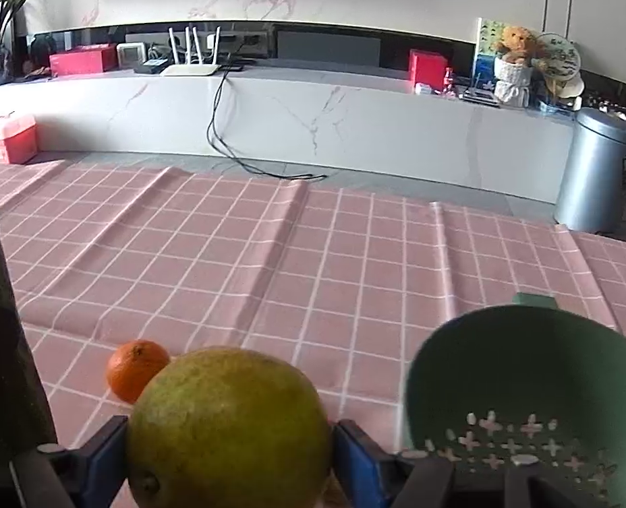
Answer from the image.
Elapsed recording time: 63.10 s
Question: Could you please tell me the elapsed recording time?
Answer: The elapsed recording time is 63.10 s.

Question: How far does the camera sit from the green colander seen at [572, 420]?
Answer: 29.7 cm

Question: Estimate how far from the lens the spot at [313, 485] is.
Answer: 11.3 cm

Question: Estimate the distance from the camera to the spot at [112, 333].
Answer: 35.7 cm

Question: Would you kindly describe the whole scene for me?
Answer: A gripper holds a rounded fruit above a surface covered with a checked cloth, with a smaller citrus-like fruit and a perforated basket nearby. Behind it is a long marble-patterned ledge with a router, some boxes and a teddy bear on it, and a cylindrical bin stands to the right.

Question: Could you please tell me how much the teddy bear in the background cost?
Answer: I'm sorry, but the price of the teddy bear can't be told from a photo.

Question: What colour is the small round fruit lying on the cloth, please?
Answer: It is orange.

